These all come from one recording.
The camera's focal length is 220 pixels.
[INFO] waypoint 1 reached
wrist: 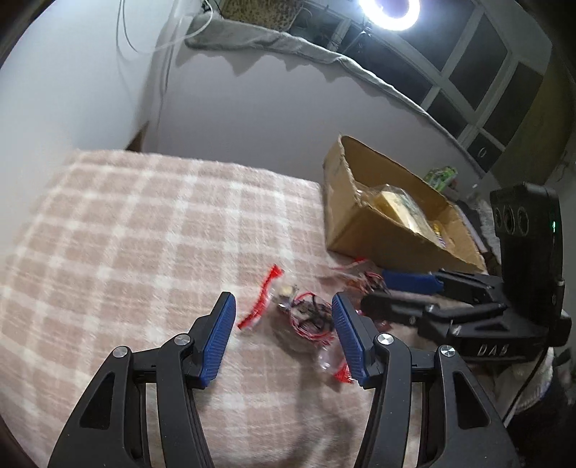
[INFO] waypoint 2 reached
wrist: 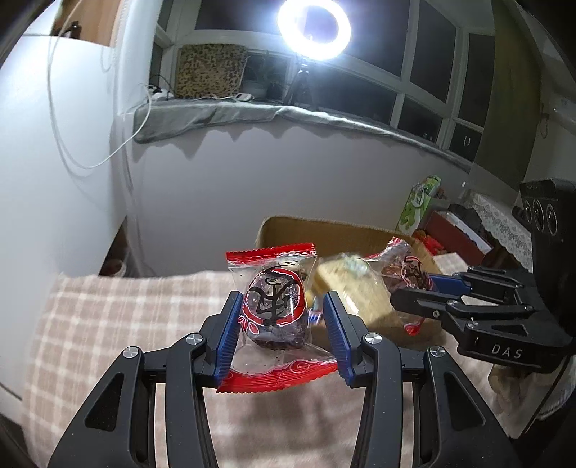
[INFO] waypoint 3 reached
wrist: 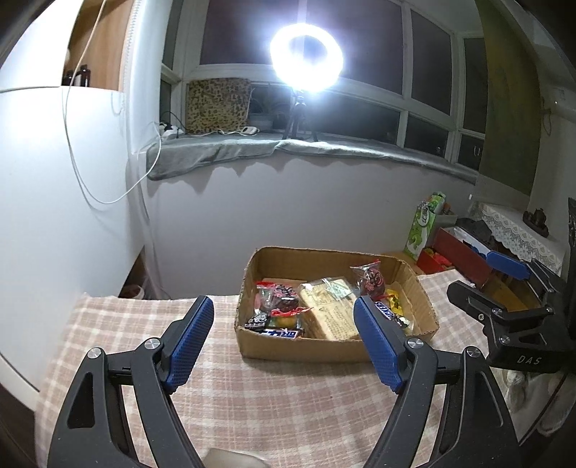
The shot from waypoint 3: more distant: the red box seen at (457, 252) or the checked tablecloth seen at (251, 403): the red box
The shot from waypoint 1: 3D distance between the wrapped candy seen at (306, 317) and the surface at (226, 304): 5.4 centimetres
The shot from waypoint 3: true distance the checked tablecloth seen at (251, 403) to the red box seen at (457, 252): 91.4 centimetres
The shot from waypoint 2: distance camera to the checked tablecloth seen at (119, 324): 19.6 centimetres
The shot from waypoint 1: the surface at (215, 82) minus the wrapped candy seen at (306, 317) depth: 33.1 centimetres
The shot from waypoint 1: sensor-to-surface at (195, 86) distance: 46.2 centimetres
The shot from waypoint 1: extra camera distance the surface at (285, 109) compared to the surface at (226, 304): 45.8 centimetres
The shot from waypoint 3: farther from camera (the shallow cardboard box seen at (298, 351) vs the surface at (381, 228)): the surface at (381, 228)
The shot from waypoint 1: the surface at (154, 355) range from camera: 6.9 centimetres
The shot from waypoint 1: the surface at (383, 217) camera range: 17.2 centimetres
